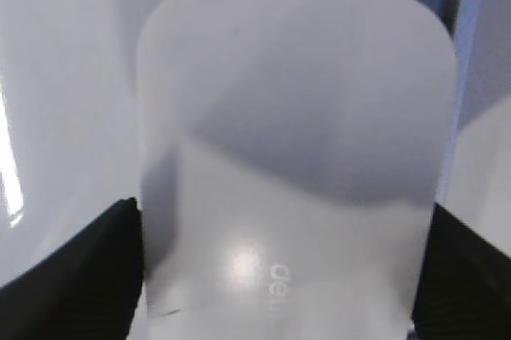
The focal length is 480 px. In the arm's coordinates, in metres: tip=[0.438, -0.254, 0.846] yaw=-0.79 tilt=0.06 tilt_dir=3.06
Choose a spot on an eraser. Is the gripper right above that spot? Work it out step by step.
Eraser: at (293, 183)
Spot straight below the gripper: (269, 227)
Error right in the picture: about 0.005 m
Error up in the picture: about 0.023 m
Picture right, in the arm's axes = (cos(yaw), sin(yaw)) = (cos(-0.79), sin(-0.79)) = (0.704, -0.710)
Picture up, in the arm's axes = (-sin(yaw), cos(yaw)) = (0.710, 0.704)
Move = error right * picture right + error up * picture up = 0.005 * (0.704, -0.710) + 0.023 * (0.710, 0.704) = (0.020, 0.013) m
New position = tip + move = (0.438, -0.254) + (0.020, 0.013) = (0.458, -0.241) m
Distance to move = sqrt(0.020^2 + 0.013^2) = 0.024 m
Lined up (within 0.02 m)? 0.024 >= 0.02, so no
